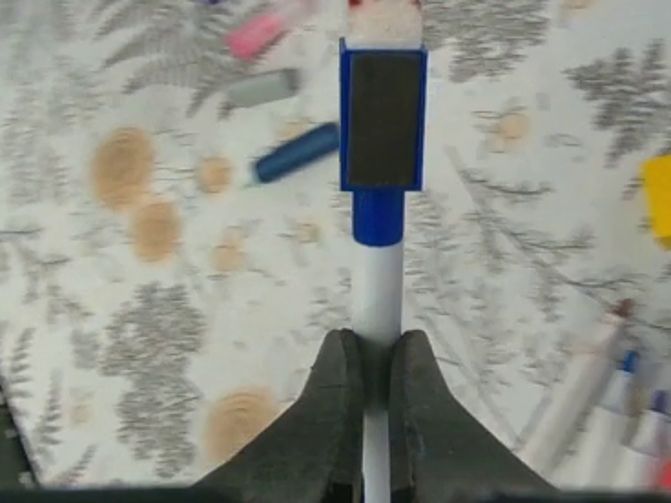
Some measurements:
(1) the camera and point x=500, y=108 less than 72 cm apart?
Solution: Yep.
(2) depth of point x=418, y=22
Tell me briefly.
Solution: The camera is separated from point x=418, y=22 by 11.5 cm.
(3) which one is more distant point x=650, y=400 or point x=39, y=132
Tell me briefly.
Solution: Of point x=650, y=400 and point x=39, y=132, the one farther from the camera is point x=39, y=132.
